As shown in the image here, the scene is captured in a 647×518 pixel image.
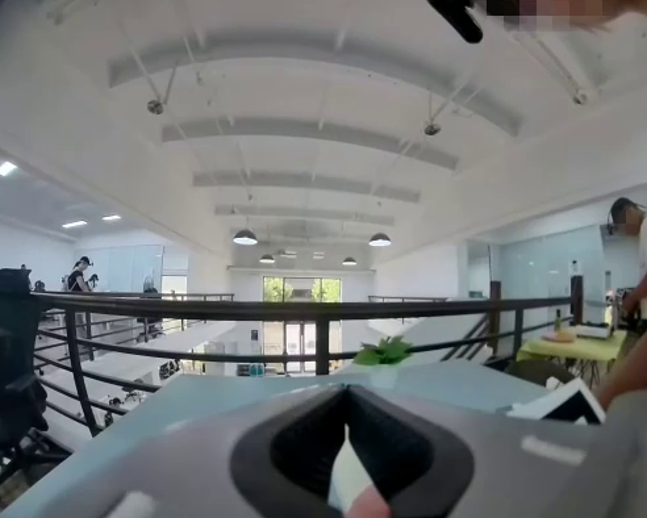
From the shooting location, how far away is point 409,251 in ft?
17.831

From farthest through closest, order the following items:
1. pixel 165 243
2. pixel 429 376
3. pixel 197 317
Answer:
pixel 165 243
pixel 197 317
pixel 429 376

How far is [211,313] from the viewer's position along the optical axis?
0.742 m

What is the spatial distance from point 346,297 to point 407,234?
107.55 inches

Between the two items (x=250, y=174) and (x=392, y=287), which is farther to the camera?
(x=392, y=287)

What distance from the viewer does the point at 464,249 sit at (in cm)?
397.9

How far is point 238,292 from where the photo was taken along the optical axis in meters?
6.474

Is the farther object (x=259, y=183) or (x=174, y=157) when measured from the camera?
(x=259, y=183)

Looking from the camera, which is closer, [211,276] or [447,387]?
[447,387]

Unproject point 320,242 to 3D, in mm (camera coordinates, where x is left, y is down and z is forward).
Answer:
(112, -559, 6716)

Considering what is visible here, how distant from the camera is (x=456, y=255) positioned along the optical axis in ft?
12.892

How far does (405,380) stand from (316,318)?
0.430 meters

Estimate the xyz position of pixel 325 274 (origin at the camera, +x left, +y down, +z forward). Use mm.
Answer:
(-61, 482, 6357)

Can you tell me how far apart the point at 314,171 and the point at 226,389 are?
4690 millimetres

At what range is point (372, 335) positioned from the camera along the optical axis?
578.9cm

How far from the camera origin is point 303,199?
5503 mm

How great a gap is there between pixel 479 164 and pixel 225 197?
20.278ft

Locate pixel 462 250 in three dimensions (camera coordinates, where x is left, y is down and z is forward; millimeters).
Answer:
(-3181, -272, 3971)

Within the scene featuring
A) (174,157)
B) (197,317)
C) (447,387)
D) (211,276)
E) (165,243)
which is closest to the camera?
(447,387)

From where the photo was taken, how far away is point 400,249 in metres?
5.914

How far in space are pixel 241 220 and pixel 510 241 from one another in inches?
306.37

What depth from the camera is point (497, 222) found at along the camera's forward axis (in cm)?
282.4

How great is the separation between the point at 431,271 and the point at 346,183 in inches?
123.08
